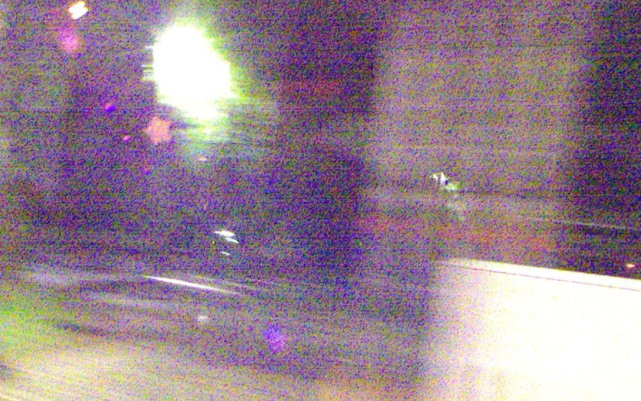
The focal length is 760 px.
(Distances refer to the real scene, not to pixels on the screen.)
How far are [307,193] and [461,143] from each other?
1565 cm

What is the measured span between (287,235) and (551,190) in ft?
22.0

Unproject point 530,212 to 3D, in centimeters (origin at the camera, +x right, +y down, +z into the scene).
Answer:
(496, 30, 1964)

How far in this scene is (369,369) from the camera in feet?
29.1

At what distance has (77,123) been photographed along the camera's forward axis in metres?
60.3

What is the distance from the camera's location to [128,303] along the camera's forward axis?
12.4m

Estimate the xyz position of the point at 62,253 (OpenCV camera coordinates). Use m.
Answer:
(-9.32, 1.81, 26.28)

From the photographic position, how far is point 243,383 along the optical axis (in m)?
6.95

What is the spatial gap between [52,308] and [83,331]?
4.73ft

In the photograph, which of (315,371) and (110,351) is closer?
(110,351)

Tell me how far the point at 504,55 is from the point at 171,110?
16.2m

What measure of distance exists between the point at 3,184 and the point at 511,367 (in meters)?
8.33

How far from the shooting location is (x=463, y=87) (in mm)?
2688

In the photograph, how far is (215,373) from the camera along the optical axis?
7.23 meters

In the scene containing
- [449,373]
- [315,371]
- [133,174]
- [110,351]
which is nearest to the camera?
[449,373]

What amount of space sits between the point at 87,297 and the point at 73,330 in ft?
12.0

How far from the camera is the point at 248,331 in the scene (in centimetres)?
1064

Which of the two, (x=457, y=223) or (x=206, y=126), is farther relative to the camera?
(x=206, y=126)

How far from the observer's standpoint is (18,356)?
6492mm

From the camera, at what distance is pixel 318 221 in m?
17.4

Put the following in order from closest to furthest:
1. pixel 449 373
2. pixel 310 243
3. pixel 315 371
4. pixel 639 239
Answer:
pixel 449 373 → pixel 315 371 → pixel 310 243 → pixel 639 239

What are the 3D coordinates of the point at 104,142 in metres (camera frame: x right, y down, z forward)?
(-18.57, -4.82, 63.56)

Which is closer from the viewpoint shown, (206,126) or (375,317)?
(375,317)
